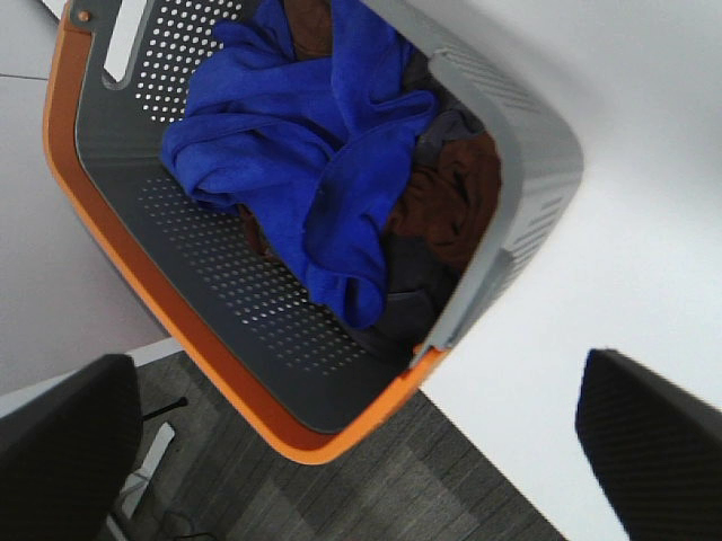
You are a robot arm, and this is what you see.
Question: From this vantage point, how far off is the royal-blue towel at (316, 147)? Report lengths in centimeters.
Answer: ~46.7 cm

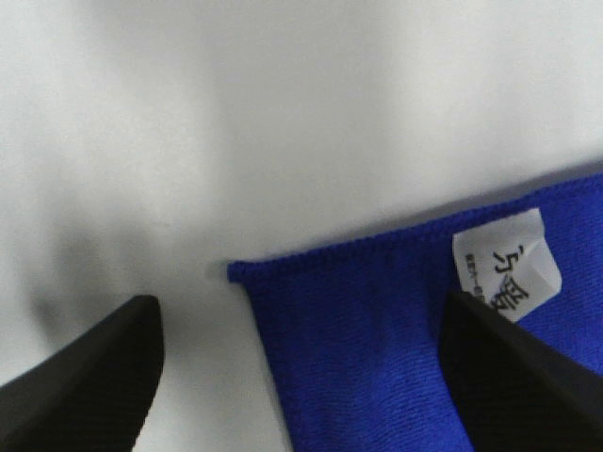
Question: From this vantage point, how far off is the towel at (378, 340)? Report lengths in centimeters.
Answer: ~12.1 cm

